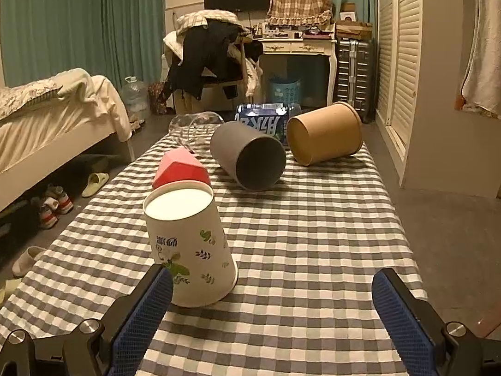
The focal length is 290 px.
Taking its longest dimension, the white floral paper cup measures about 3.9 inches.
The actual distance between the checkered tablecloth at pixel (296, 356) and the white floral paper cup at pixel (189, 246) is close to 4.1 inches.
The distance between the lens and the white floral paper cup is 7.2 inches.
